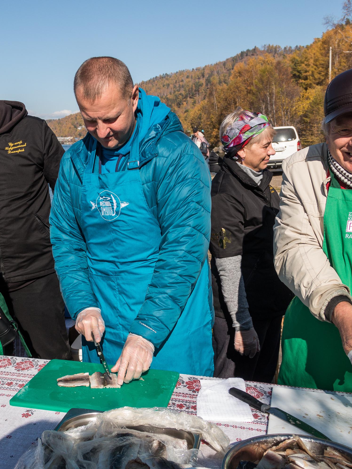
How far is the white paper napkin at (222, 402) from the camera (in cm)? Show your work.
Edge pixels: (196, 407), (251, 407)
Actual size across the line of sight: about 18.1 cm
Size in the image = 251 - 196 = 55 px
Focal length: about 450 px
Depth = focal length * actual size / size in the image = 450 * 18.1 / 55 = 148.1 cm
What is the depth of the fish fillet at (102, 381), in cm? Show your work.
Edge pixels: (89, 379), (117, 378)
Actual size across the line of sight: about 10.4 cm
Size in the image = sqrt((117 - 89)^2 + (379 - 378)^2) = 28 px
Depth = focal length * actual size / size in the image = 450 * 10.4 / 28 = 167.1 cm
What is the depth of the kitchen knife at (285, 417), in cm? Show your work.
Edge pixels: (229, 390), (329, 439)
Actual size across the line of sight: about 34.8 cm
Size in the image = sqrt((329 - 229)^2 + (439 - 390)^2) = 111 px
Depth = focal length * actual size / size in the image = 450 * 34.8 / 111 = 141.1 cm
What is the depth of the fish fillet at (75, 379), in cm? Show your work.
Edge pixels: (57, 381), (89, 379)
Actual size across the line of sight: about 12.1 cm
Size in the image = sqrt((89 - 57)^2 + (381 - 379)^2) = 32 px
Depth = focal length * actual size / size in the image = 450 * 12.1 / 32 = 170.2 cm
